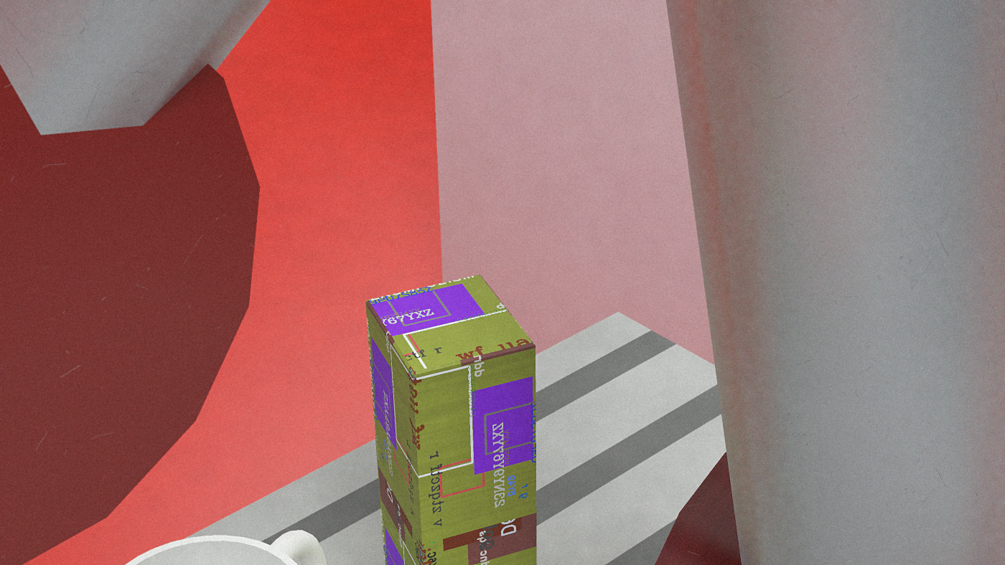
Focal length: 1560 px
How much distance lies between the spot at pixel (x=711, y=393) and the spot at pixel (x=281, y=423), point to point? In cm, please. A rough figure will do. roughly 142 cm
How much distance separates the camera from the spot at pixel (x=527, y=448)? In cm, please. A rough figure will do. roughly 51 cm
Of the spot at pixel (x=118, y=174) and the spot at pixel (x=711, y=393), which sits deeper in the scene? the spot at pixel (x=711, y=393)
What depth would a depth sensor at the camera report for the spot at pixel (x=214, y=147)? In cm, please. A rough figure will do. roughly 25 cm
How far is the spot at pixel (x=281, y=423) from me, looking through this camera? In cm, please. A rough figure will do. roughly 214 cm
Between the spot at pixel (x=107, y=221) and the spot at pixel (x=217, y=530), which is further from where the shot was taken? the spot at pixel (x=217, y=530)
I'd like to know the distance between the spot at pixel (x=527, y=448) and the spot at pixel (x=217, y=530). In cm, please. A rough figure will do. roughly 24 cm
